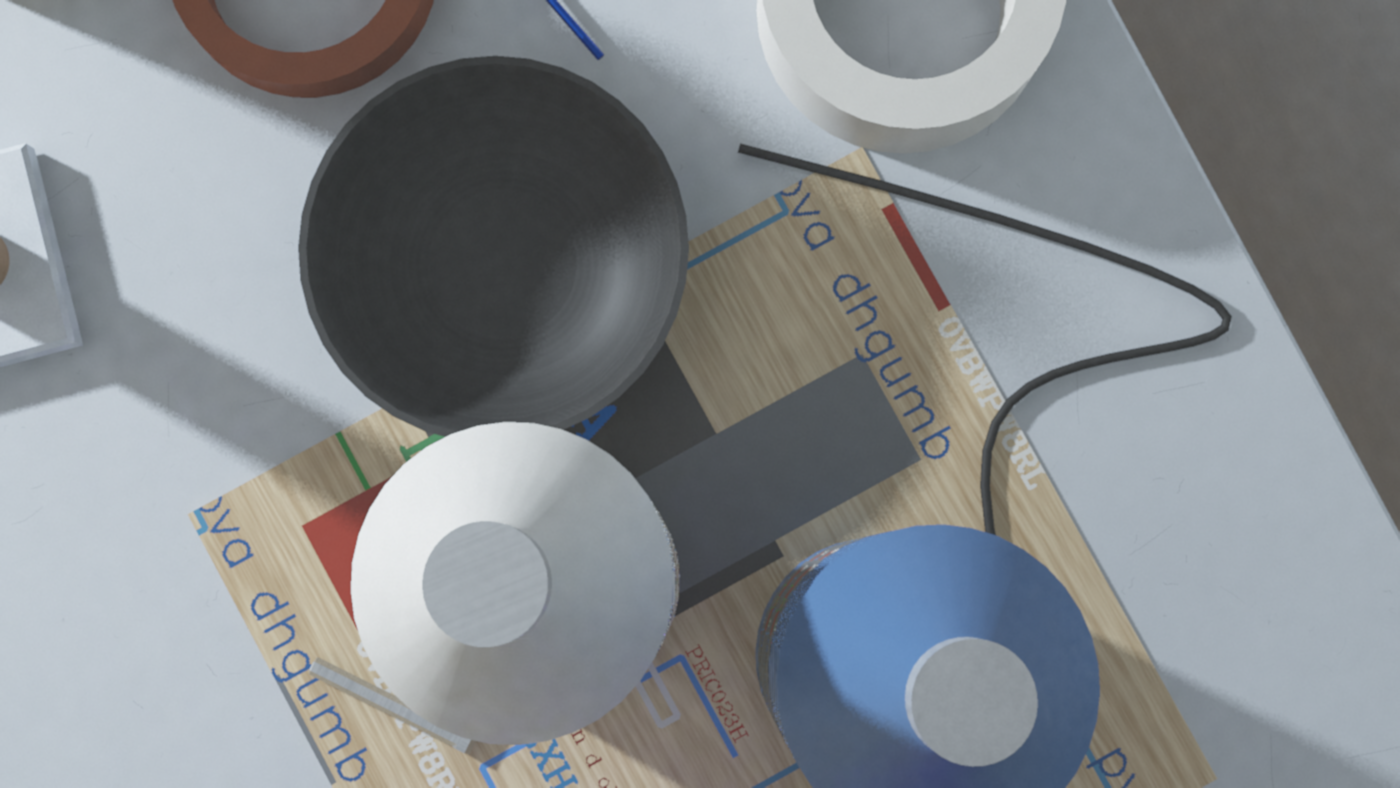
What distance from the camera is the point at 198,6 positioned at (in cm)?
83.5

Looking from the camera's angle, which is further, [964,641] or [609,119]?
[609,119]

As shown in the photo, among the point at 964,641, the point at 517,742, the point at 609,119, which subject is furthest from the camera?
the point at 609,119

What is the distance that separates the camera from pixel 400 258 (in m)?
0.845

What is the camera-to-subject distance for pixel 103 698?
2.749 feet

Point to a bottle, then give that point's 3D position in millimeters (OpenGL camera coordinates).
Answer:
[513,583], at (-44, -45, -531)

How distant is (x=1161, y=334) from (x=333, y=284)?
0.313m

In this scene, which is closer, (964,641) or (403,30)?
(964,641)

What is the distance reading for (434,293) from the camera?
33.28 inches

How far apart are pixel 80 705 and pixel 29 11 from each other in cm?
26.7

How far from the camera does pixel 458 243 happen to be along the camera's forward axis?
0.847m

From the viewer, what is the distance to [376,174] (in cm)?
83.4

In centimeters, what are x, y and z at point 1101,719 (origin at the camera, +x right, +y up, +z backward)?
(15.1, -12.2, -83.7)

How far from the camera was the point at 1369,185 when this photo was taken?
3.965 ft

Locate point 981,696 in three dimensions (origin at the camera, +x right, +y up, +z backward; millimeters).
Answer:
(67, -72, -529)

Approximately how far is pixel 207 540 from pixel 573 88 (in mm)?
219

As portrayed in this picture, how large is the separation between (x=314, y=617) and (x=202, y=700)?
0.052m

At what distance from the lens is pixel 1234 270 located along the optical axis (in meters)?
0.852
